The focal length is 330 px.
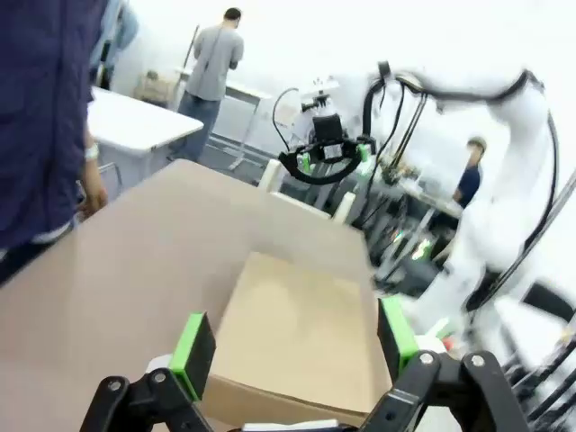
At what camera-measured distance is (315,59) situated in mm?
3425

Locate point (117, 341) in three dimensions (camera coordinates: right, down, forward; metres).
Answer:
(-0.211, 0.149, 0.346)

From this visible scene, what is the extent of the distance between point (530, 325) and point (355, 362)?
1102 mm

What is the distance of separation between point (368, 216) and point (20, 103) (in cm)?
253.9

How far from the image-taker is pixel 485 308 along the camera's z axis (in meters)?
2.255

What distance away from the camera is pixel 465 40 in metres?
3.110

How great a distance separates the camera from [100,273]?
1.400 feet

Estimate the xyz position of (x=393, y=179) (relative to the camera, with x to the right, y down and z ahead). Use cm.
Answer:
(82.7, -32.5, 246.6)

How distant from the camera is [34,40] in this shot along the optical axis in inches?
10.27

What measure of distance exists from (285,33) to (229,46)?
4.150 ft

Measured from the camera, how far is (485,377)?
8.3 centimetres

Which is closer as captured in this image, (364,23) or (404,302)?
(404,302)

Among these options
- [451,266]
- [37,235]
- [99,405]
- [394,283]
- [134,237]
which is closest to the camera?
[99,405]

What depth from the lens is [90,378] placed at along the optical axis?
286 millimetres

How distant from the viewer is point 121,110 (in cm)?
114.5

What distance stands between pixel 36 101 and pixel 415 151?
103.86 inches

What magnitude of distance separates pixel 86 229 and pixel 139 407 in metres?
0.502

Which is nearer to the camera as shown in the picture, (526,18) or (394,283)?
(394,283)

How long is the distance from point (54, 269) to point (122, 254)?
12.1 centimetres

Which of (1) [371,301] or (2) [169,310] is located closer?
(2) [169,310]

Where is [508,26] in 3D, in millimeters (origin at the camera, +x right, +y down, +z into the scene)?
(2766, -2449, 2908)

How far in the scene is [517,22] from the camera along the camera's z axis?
2.845m

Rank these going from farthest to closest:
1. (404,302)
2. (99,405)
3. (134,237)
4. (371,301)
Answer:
(404,302)
(371,301)
(134,237)
(99,405)
